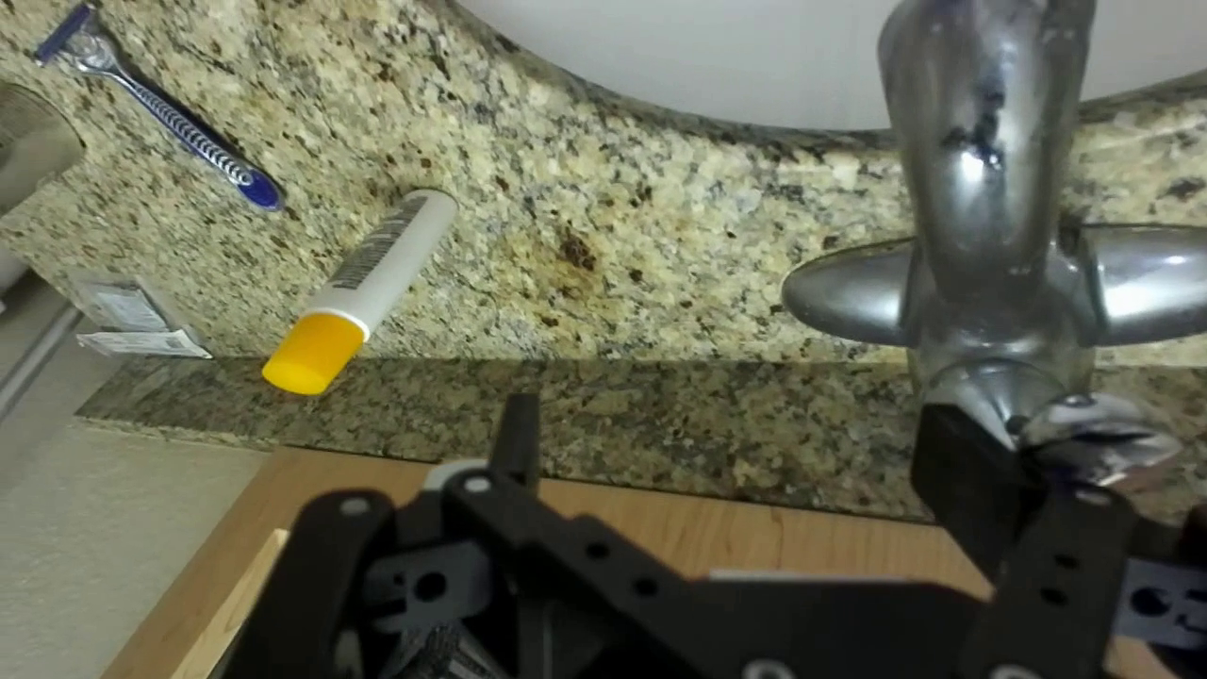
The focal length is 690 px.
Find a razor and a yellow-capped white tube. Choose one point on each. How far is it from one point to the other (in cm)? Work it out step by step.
Razor: pixel (179, 124), depth ≈ 35.9 cm
Yellow-capped white tube: pixel (382, 269), depth ≈ 29.9 cm
Offset across the image ≈ 14.9 cm
Depth offset = 35.9 − 29.9 = 6.0 cm
Total distance = √(offset across the image² + depth offset²) = √(14.9² + 6.0²) = 16.1 cm
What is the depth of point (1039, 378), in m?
0.202
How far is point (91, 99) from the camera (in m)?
0.390
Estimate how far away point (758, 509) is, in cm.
28.5
